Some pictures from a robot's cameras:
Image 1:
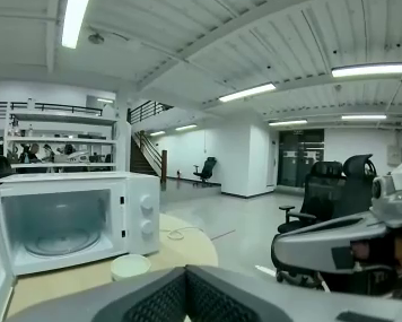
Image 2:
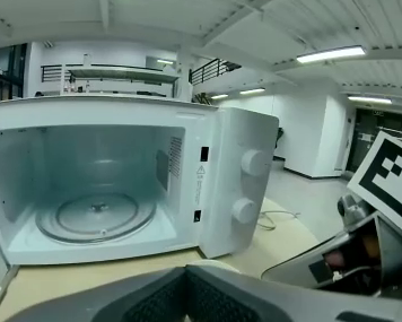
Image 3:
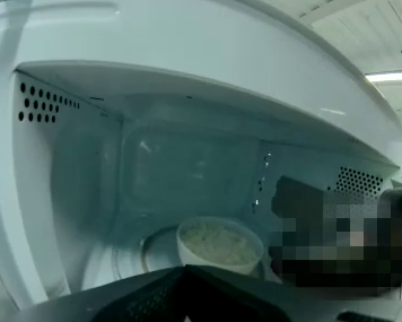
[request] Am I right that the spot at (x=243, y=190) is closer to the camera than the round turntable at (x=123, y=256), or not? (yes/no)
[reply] No.
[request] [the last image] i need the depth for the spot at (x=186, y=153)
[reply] About 0.33m.
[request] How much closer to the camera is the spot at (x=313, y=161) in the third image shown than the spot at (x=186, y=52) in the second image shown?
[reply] 3.05m.
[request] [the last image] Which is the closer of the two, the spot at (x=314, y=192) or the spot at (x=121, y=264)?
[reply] The spot at (x=121, y=264).
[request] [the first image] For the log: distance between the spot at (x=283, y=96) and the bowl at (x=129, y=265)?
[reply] About 5.07m.
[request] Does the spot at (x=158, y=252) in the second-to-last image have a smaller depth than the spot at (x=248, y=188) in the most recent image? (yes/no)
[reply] Yes.
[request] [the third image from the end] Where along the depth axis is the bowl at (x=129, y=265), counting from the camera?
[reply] About 0.35m.
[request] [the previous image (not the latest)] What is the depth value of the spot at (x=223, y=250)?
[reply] About 0.28m.
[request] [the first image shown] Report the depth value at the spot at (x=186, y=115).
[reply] About 5.94m.
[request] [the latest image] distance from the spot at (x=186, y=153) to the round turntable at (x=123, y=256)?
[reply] About 0.21m.
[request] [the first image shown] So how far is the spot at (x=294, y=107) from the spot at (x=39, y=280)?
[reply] About 6.19m.
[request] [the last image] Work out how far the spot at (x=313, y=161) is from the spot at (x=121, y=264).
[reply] About 0.31m.
